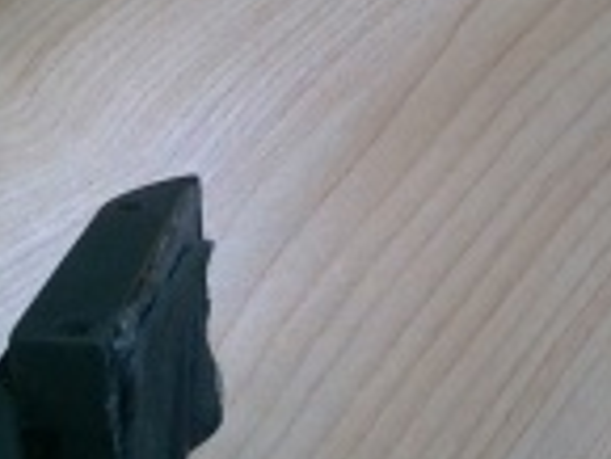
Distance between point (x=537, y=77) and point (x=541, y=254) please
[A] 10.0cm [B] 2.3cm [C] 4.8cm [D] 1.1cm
[C] 4.8cm
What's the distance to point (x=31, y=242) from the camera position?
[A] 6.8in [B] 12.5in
[A] 6.8in
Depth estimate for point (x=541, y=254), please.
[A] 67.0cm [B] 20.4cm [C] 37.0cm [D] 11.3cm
[B] 20.4cm
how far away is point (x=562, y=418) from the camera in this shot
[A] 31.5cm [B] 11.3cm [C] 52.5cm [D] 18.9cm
[D] 18.9cm
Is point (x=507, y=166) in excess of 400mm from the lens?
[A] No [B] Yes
[A] No
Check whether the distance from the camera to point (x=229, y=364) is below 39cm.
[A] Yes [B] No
[A] Yes
